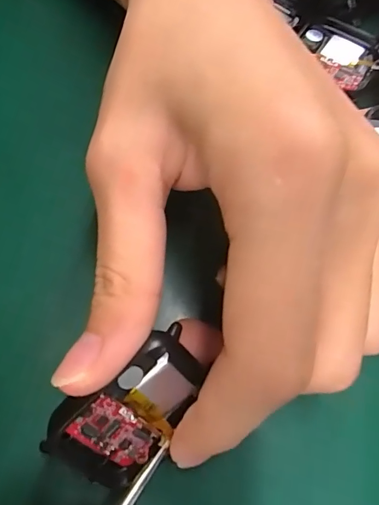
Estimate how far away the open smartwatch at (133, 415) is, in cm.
12.1
